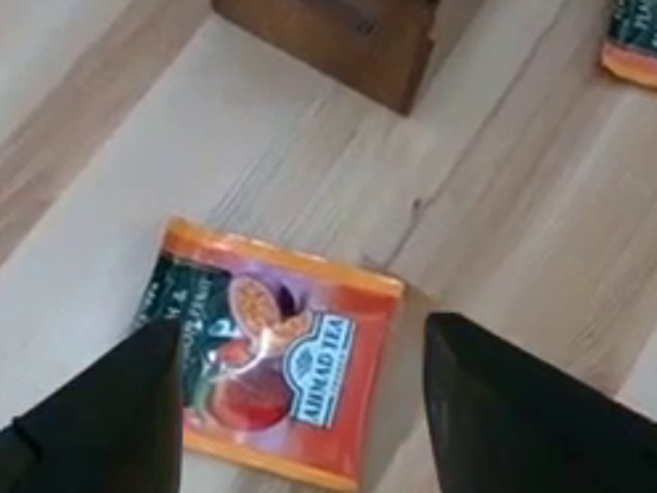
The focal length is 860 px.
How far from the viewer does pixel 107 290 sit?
26.1cm

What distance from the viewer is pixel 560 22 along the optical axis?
30.1 cm

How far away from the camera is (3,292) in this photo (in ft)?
0.847

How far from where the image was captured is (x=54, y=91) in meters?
0.280

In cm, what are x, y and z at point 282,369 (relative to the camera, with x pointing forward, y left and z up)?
(25.3, 1.4, -3.6)

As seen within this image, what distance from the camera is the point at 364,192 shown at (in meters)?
0.277

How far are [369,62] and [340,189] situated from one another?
4.1cm

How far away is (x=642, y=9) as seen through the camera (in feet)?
0.984

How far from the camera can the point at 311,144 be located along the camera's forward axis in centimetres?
28.1

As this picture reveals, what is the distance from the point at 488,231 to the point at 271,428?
0.300ft

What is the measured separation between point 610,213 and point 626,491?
22.6 cm

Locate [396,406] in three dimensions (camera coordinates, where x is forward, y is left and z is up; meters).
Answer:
(0.257, -0.019, -0.047)

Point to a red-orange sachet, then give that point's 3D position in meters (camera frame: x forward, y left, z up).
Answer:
(274, 356), at (0.253, 0.017, -0.032)

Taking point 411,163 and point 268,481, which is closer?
point 268,481

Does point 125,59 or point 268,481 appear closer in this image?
point 268,481

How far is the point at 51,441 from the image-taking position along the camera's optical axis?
0.070 m

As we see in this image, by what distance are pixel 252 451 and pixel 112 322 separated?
0.190 ft
